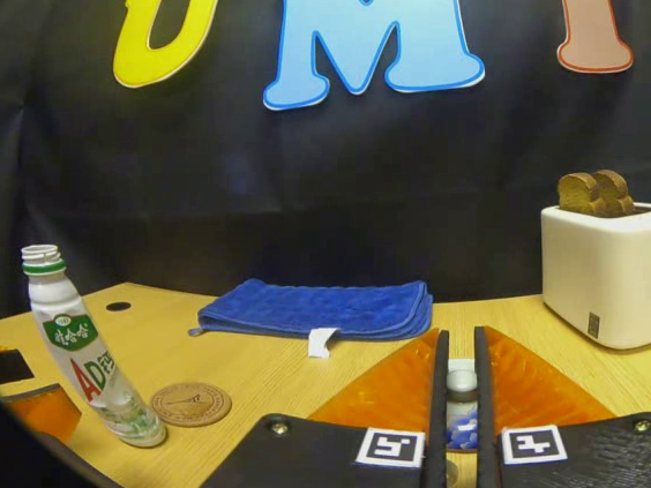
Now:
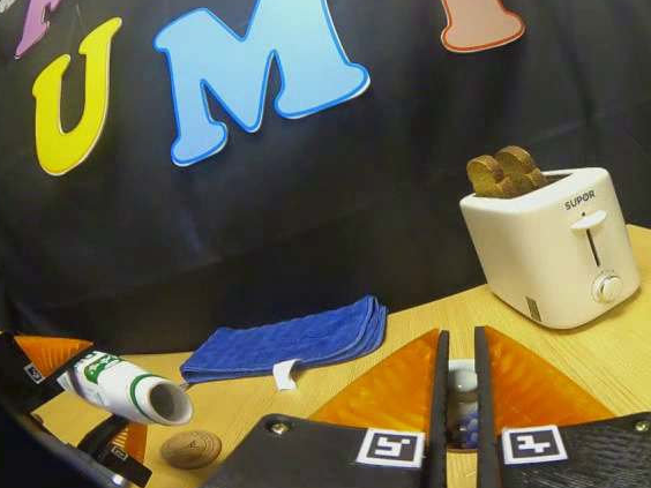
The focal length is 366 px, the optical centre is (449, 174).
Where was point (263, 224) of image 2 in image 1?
[337, 187]
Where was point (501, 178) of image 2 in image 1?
[595, 197]
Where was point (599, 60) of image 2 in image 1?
out of view
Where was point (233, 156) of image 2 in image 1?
[328, 112]
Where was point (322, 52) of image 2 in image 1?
[444, 36]
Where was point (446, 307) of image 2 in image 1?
[494, 308]
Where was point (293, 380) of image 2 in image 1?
[328, 349]
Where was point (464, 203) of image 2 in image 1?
[547, 213]
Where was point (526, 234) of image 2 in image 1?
[615, 254]
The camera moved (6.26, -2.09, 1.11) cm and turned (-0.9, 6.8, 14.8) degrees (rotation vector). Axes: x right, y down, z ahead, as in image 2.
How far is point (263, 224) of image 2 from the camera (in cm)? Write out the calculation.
In image 1: (337, 187)
Lens distortion: too large to triangulate
Depth: about 50.7 cm
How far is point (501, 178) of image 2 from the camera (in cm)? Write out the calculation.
In image 1: (595, 197)
Lens distortion: too large to triangulate
Depth: about 39.9 cm
